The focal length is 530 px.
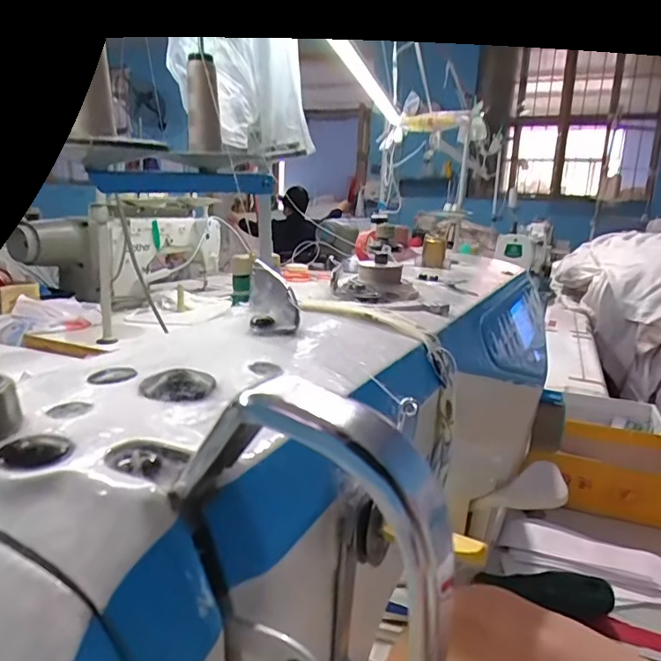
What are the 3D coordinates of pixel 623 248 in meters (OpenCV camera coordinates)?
(0.843, -0.234, 1.510)

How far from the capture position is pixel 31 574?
67 millimetres

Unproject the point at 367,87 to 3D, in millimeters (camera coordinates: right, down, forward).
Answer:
(100, -651, 1409)

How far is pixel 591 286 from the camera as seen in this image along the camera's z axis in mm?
1492

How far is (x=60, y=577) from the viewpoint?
6.8cm

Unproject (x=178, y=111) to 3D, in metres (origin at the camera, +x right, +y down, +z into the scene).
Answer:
(-0.166, -0.239, 0.573)

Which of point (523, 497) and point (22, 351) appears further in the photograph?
point (22, 351)

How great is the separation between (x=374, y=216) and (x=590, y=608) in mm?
1872

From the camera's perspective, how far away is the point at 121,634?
6.7cm

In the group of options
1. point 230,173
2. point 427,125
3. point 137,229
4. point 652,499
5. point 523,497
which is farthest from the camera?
point 427,125

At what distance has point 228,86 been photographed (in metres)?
0.612

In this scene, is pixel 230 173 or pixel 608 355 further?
pixel 608 355

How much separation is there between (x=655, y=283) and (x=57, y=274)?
4.795 feet

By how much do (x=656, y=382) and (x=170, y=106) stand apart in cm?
135.8

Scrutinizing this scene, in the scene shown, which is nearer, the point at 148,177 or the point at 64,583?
the point at 64,583

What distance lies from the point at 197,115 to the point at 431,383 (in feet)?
1.601

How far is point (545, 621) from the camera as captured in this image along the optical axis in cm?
23.4

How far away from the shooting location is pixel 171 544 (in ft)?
0.243

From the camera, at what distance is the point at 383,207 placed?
211.7cm

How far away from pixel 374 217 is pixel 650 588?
72.69 inches

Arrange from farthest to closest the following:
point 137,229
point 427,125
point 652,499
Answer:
point 427,125
point 137,229
point 652,499

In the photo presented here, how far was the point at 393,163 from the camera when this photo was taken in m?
2.053

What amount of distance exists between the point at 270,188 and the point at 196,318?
2.224 ft
